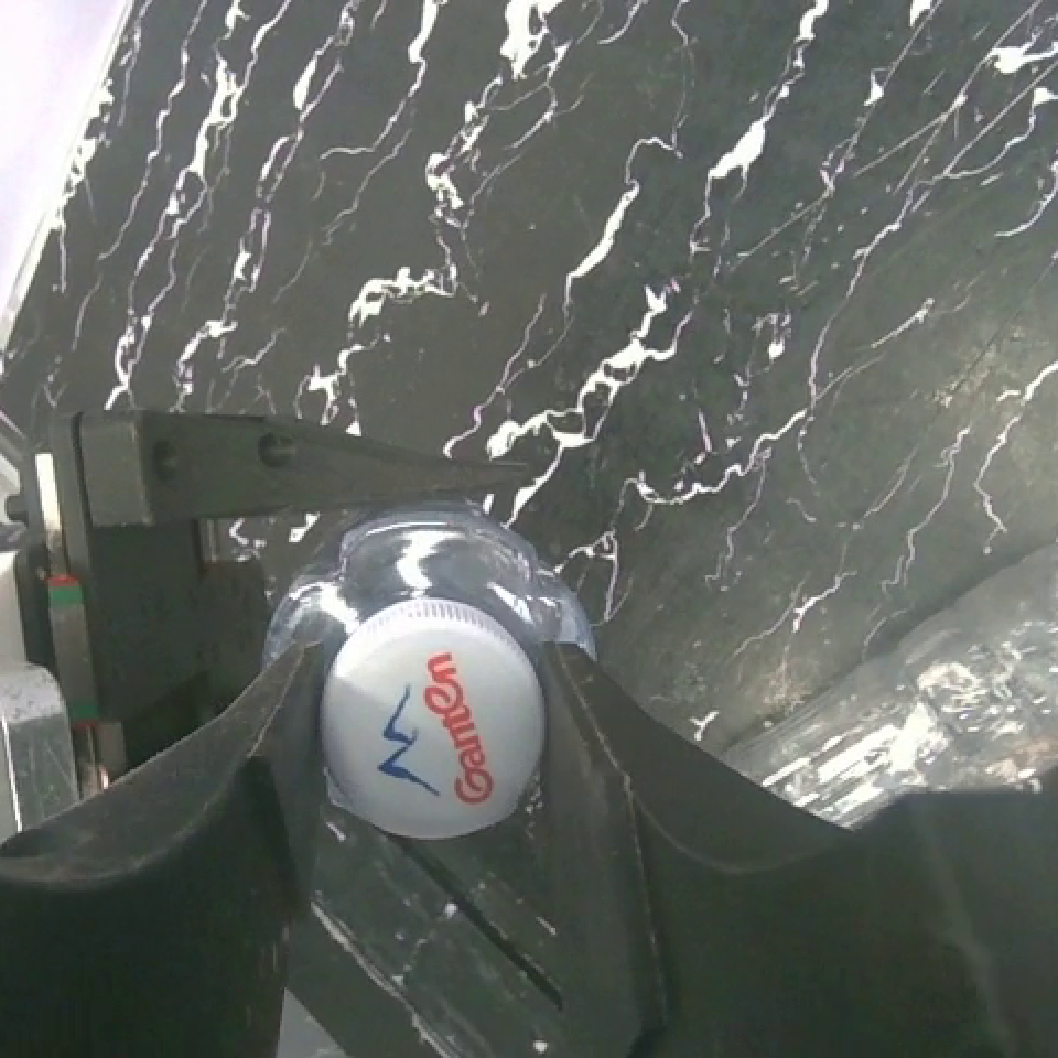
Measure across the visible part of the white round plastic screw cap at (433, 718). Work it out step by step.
Actual size ≈ 3.4 cm
Opposite edges: (433, 598), (433, 838)
Size in pixels = 838 - 598 = 240 px
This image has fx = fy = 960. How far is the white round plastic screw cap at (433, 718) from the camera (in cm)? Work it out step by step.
Depth = focal length · actual size / size in pixels = 960 · 3.4 / 240 = 13.6 cm
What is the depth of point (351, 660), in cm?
13.0
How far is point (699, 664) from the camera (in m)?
0.420
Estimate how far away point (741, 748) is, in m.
0.410
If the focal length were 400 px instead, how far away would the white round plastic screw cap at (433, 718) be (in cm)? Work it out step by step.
Depth = focal length · actual size / size in pixels = 400 · 3.4 / 240 = 5.7 cm
